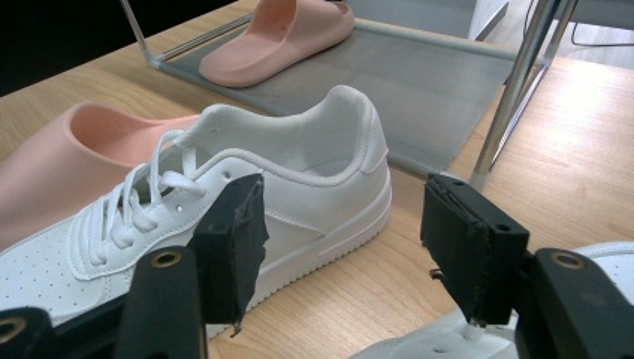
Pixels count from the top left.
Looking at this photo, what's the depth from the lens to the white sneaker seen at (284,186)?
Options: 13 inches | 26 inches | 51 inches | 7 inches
7 inches

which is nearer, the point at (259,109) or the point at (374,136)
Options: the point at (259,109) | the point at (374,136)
the point at (374,136)

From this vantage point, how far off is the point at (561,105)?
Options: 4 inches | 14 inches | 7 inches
14 inches

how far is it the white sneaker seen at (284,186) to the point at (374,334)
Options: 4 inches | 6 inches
4 inches

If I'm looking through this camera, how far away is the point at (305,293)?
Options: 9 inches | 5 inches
9 inches

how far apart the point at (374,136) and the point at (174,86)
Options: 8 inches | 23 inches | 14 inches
14 inches

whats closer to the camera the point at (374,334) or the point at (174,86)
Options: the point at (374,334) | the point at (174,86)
the point at (374,334)

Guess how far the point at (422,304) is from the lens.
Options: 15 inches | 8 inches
8 inches

